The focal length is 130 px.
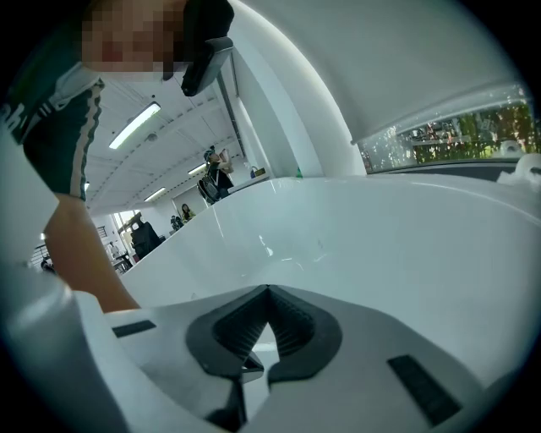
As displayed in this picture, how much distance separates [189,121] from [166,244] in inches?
118.02

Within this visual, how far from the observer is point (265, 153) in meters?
1.853

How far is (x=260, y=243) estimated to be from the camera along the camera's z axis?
0.797m

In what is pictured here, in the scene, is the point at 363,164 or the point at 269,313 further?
the point at 363,164

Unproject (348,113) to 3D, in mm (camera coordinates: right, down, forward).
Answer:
(275, -368, 331)

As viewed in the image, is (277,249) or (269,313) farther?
(277,249)

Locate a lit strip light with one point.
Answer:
(134, 126)

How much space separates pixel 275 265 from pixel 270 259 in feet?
0.271

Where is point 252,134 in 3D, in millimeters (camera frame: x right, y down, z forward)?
(-292, -1361, 1849)

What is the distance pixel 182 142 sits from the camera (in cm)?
264.7

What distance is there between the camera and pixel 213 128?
8.998ft

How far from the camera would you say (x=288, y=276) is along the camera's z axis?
1.992 ft

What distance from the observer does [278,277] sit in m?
0.632

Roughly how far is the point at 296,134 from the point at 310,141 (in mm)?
107

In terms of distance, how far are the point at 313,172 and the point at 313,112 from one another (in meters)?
0.228

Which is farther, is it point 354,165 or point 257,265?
point 257,265

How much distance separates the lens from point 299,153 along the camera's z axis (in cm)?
50.2

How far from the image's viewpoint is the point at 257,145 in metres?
1.905
